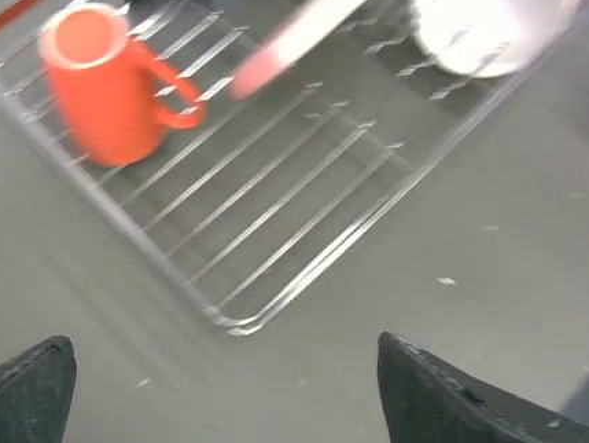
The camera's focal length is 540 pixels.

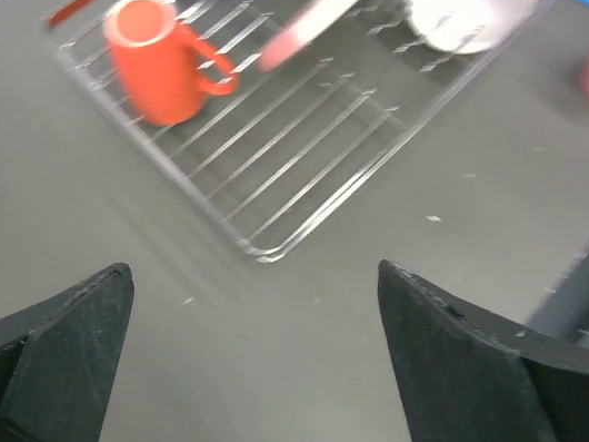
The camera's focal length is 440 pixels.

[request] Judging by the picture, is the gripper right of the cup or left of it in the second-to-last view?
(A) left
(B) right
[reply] B
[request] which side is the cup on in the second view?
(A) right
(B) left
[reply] B
